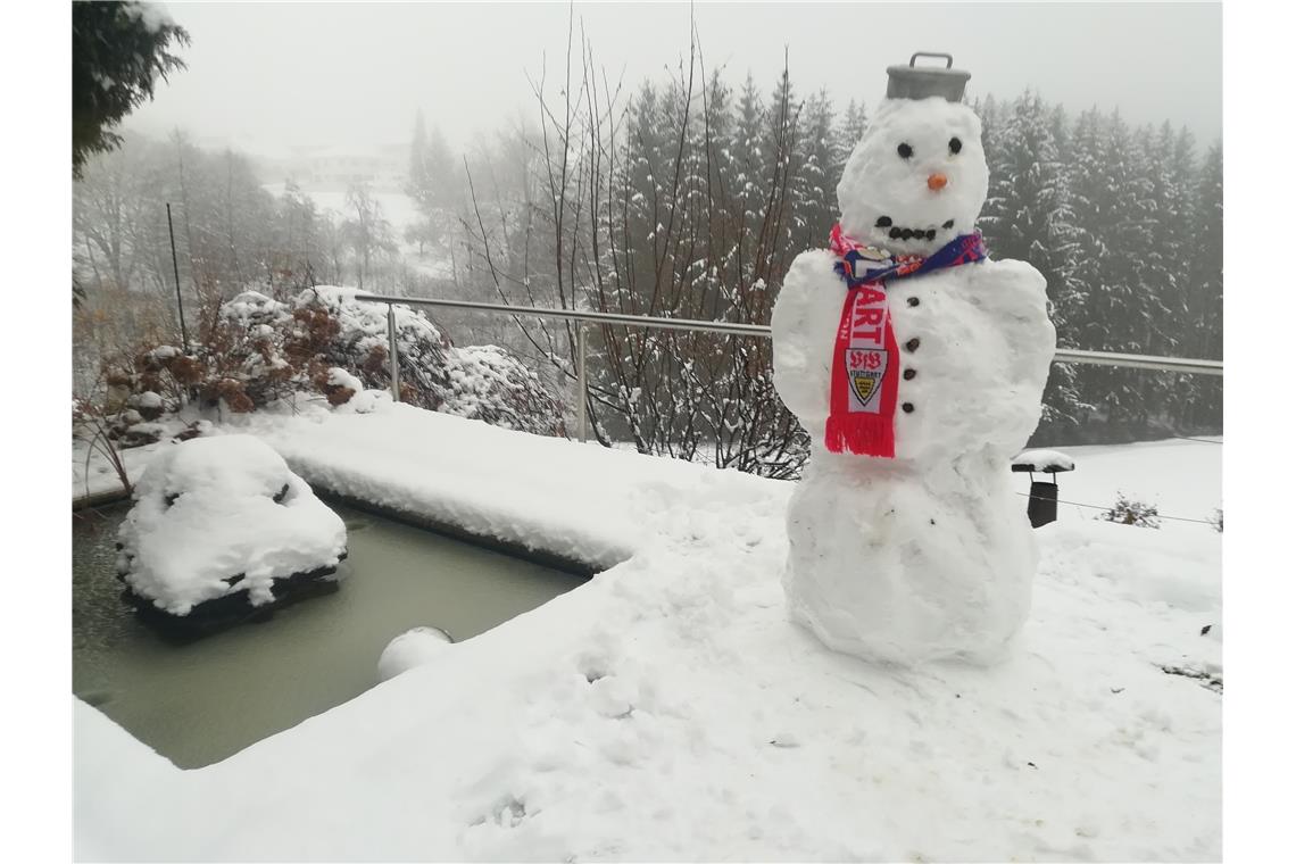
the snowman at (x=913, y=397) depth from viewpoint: 2.25 m
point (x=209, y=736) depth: 2.17 m
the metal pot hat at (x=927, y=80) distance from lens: 2.25 m
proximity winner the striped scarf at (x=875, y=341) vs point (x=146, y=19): point (x=146, y=19)
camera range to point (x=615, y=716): 2.25 m
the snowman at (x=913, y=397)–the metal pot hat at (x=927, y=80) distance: 0.86 m
